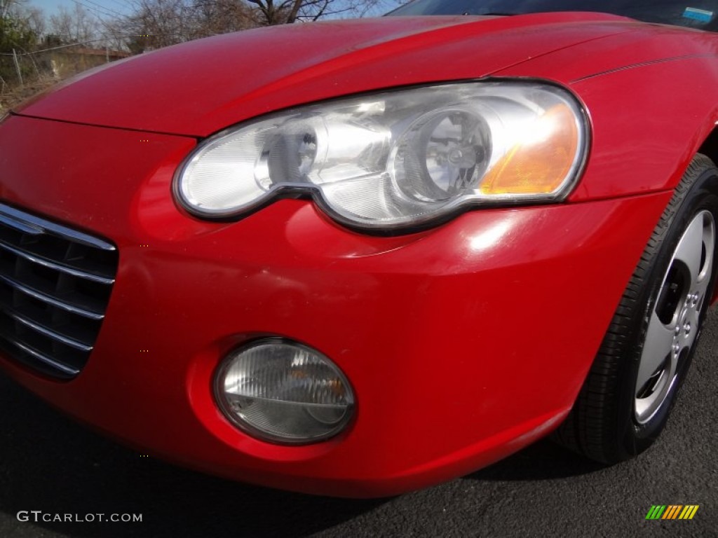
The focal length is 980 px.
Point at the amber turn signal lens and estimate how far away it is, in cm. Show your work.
Position in the image: (537, 157)
Edge pixels: (484, 193), (575, 120)
Span in the image = sqrt((575 - 484)^2 + (193 - 120)^2) = 117 px
Actual span: about 14.2 cm
Distance from the camera = focal length * actual span / span in the image = 980 * 14.2 / 117 = 118.9 cm
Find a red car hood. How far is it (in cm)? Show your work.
Position in the image: (307, 69)
Edge pixels: (23, 108), (626, 22)
Span in the image = sqrt((626 - 23)^2 + (108 - 22)^2) = 609 px
Actual span: about 86.8 cm
Distance from the camera = focal length * actual span / span in the image = 980 * 86.8 / 609 = 139.7 cm
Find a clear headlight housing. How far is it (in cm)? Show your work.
Position in the image: (395, 155)
Edge pixels: (177, 176), (585, 136)
Span in the image = sqrt((585 - 177)^2 + (176 - 136)^2) = 410 px
Actual span: about 50.6 cm
Distance from the camera = focal length * actual span / span in the image = 980 * 50.6 / 410 = 120.9 cm
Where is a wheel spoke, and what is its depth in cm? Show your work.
Position in the image: (654, 349)
Edge pixels: (637, 394), (662, 323)
Span in the image = sqrt((662 - 637)^2 + (394 - 323)^2) = 75 px
Actual span: about 11.2 cm
Distance from the camera = focal length * actual span / span in the image = 980 * 11.2 / 75 = 146.3 cm
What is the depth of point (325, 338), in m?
1.135
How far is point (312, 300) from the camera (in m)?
1.128
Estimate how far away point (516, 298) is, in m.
1.155
